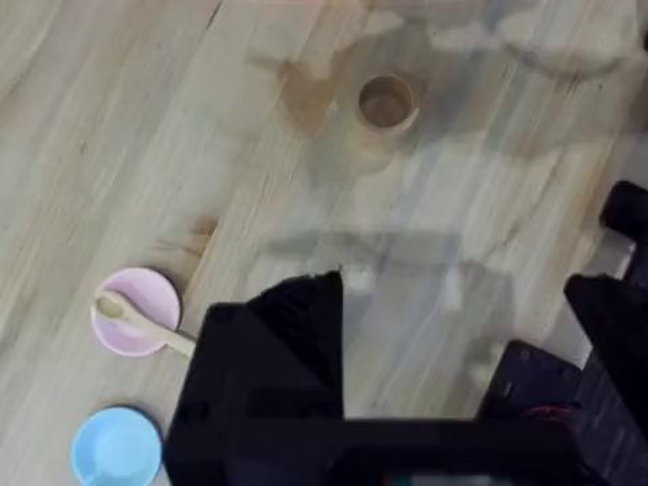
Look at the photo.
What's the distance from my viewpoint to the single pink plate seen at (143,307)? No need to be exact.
45 centimetres.

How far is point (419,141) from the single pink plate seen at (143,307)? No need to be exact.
30 centimetres.

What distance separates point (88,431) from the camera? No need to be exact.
44 centimetres.

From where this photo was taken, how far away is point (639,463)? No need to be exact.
114 centimetres.

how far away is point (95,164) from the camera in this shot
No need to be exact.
47 centimetres.

